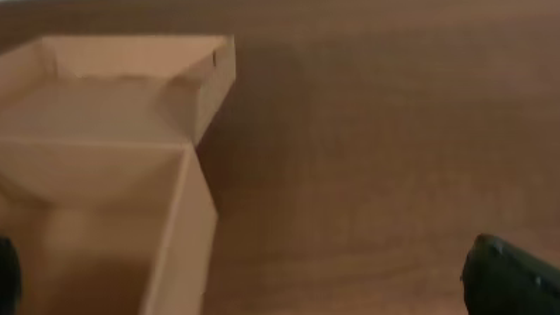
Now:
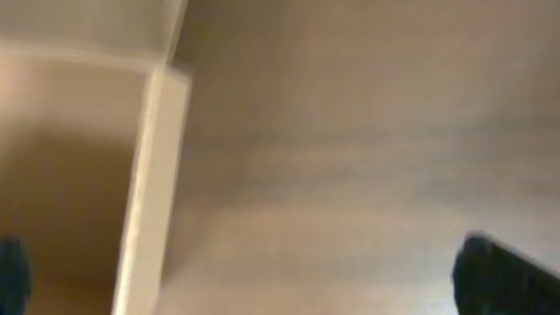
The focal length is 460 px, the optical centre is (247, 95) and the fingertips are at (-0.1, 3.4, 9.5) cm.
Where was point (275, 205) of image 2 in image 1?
[289, 307]
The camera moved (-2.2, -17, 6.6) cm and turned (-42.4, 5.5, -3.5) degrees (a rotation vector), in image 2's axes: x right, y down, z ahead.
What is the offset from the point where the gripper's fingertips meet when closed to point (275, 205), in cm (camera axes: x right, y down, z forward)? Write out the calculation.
Match in image 1: (289, 307)
Lens distortion: small
Without the rotation = (289, 307) rotated by (42.4, -5.5, 3.5) degrees = (240, -51)
Parallax in y = -51 - 205 = -256 px
Pixels from centre = -51 - 95 = -146 px
Depth = (focal length * move down - pixels from centre * move ahead) / parallax = (460 * (-17) - (-146) * 6.6) / (-256) = (-7820 - (-963.6)) / (-256) = -6856.4 / (-256) = 26.8 cm
Right of the camera = (x - centre x) * depth / focal length = (275 - 247) * 26.8 / 460 = 1.6 cm
Down from the camera = (y - centre y) * depth / focal length = (205 - 95) * 26.8 / 460 = 6.4 cm
Offset = (right, down, depth) - fingertips = (1.6, 6.4, 26.8) - (-0.1, 3.4, 9.5) = (1.7, 3.0, 17.3) cm
Would closing now pinch that exact spot? no
